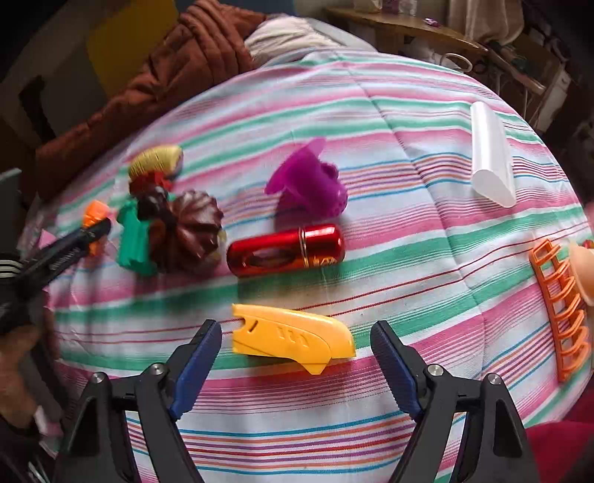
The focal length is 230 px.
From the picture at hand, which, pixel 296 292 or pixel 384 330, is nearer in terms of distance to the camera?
pixel 384 330

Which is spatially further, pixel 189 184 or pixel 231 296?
pixel 189 184

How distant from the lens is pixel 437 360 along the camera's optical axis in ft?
0.359

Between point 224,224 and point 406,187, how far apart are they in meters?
0.148

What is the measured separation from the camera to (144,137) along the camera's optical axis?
9.12 inches

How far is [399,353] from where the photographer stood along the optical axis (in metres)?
0.081

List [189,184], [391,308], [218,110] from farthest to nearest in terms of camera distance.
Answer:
[218,110]
[189,184]
[391,308]

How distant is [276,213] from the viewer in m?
0.168

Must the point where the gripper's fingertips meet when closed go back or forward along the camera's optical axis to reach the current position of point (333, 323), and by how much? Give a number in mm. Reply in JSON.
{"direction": "back", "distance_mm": 19}

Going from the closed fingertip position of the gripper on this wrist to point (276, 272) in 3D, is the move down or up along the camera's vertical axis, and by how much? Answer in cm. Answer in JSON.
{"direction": "up", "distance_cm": 2.9}

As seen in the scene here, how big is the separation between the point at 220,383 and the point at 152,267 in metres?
0.104

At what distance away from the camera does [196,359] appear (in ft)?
0.263

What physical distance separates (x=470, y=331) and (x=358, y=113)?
22.3 cm

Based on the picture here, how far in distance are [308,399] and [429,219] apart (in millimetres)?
149

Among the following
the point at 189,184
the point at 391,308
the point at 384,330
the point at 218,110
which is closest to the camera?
the point at 384,330

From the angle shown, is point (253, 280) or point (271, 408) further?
point (253, 280)

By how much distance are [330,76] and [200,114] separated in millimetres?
179

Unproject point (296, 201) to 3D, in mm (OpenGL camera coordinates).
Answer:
(1, 44, -168)

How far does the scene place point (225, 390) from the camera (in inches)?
4.92

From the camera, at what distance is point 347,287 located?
140mm

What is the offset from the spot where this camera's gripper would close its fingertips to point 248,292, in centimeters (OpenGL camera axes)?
(-3.3, 1.5, -1.9)

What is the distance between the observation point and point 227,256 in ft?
0.455

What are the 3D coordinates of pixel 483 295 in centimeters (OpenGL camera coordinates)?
(12.8, -2.4, -11.5)

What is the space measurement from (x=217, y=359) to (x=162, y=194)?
0.356 ft

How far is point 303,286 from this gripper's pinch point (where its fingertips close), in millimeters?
26

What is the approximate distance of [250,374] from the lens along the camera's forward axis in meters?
0.128

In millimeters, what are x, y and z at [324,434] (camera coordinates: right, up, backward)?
(17, -104, -107)
